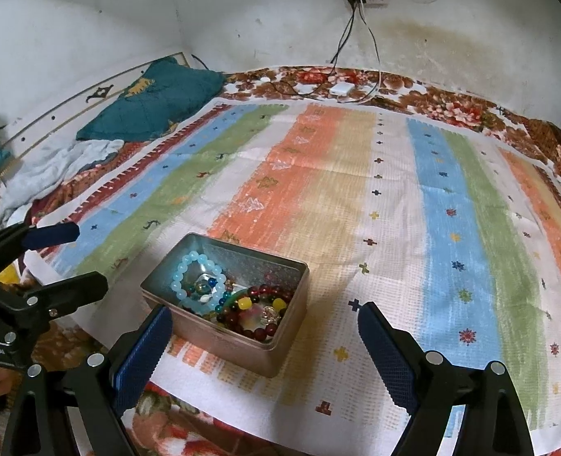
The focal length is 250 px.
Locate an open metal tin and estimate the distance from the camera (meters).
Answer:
(229, 344), 0.183 meters

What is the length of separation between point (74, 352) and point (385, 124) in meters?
0.844

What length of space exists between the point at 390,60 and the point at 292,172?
2.794 feet

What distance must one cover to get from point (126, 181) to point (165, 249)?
302mm

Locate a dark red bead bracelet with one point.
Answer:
[270, 312]

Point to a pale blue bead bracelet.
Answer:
[192,274]

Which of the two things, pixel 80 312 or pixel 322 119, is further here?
pixel 322 119

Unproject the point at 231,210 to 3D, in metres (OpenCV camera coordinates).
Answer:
(-0.078, -0.029, 0.397)

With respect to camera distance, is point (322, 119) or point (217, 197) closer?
point (217, 197)

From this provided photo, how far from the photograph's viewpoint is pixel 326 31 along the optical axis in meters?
0.847

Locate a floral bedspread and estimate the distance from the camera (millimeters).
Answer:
[196, 452], 126 millimeters

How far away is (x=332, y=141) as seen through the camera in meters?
0.561

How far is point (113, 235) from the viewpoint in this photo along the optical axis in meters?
0.369

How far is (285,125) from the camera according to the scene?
2.137 ft

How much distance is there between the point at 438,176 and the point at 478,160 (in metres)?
0.228

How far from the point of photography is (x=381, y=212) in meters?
0.370

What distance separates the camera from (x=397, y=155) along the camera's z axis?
50.1cm

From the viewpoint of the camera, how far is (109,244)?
0.352 m

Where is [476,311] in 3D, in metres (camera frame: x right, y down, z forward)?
(0.241, 0.096, 0.224)

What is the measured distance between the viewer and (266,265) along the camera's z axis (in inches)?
9.71

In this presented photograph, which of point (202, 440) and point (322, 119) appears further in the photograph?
point (322, 119)
